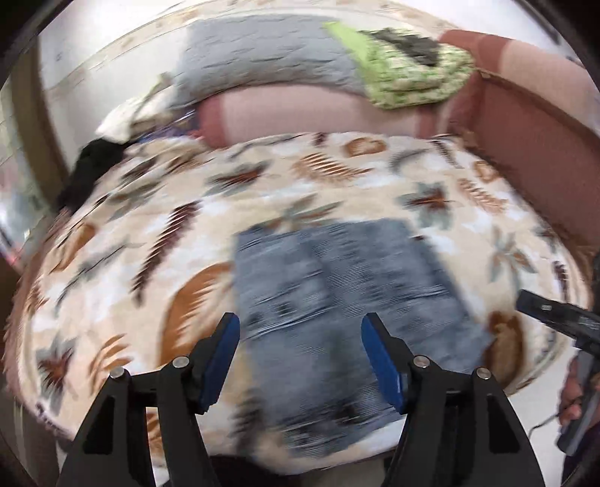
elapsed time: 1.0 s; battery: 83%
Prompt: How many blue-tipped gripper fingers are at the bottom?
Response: There are two blue-tipped gripper fingers.

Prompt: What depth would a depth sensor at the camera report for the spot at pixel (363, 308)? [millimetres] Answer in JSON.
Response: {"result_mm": 189}

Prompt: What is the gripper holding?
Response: Nothing, it's empty.

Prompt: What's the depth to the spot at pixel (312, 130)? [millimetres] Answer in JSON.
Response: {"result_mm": 613}

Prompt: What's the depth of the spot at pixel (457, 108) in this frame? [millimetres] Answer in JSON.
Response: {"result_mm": 548}

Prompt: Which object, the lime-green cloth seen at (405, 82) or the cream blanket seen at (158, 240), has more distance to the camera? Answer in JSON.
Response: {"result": "lime-green cloth"}

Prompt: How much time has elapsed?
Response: The elapsed time is 1.0 s.

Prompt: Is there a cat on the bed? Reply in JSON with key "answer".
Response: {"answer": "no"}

